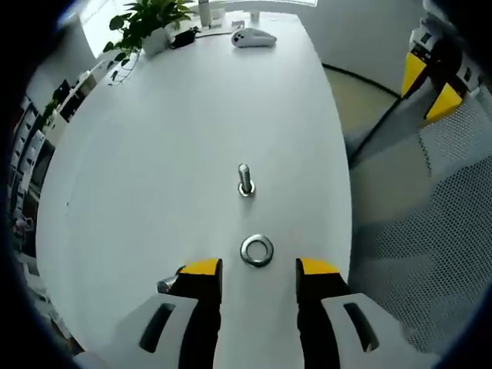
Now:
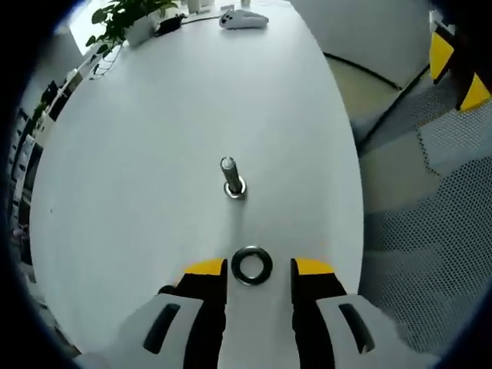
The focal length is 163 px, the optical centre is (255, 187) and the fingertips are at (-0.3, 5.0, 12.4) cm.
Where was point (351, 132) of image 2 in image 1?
[344, 147]
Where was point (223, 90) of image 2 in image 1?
[236, 106]
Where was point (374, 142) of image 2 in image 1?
[365, 153]
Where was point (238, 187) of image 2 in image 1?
[249, 187]
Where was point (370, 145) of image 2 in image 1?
[361, 156]
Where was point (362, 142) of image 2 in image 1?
[354, 154]
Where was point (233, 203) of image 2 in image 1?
[244, 200]
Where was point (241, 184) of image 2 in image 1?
[250, 185]
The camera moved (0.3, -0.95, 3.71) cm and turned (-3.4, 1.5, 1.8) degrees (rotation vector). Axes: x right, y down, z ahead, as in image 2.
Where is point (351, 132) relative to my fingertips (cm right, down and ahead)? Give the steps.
Same point in image 1: (344, 147)
Lens distortion: too large to triangulate
Estimated depth: about 17.8 cm
Right of the camera: about 12.5 cm
Down from the camera: about -7.2 cm
From the fingertips = (right, down, depth) - fingertips = (12.5, -7.2, 17.8) - (-0.3, 5.0, 12.4) = (12.8, -12.2, 5.4) cm
Between the fingers? no
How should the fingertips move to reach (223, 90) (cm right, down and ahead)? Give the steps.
Same point in image 1: (236, 106)
Lens distortion: too large to triangulate
Estimated depth: about 19.5 cm
Right of the camera: about -4.6 cm
Down from the camera: about -13.6 cm
From the fingertips = (right, down, depth) - fingertips = (-4.6, -13.6, 19.5) - (-0.3, 5.0, 12.4) = (-4.3, -18.6, 7.1) cm
Between the fingers? no
